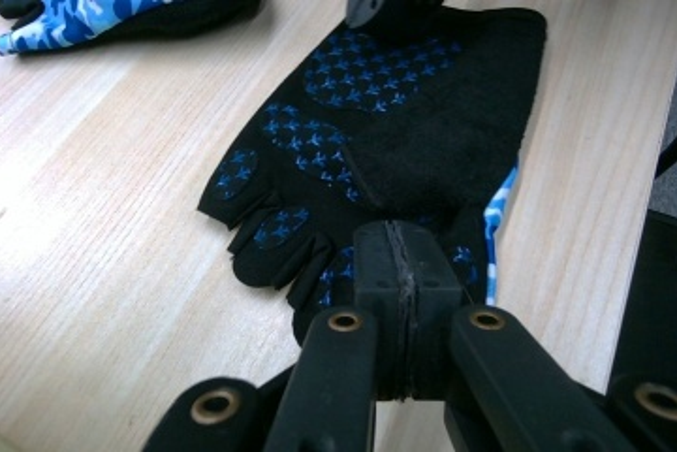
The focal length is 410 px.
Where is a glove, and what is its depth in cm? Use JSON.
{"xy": [380, 138], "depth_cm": 12.1}
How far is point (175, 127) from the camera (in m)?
0.148
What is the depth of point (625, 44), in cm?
14.4
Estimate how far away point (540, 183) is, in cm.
12.3
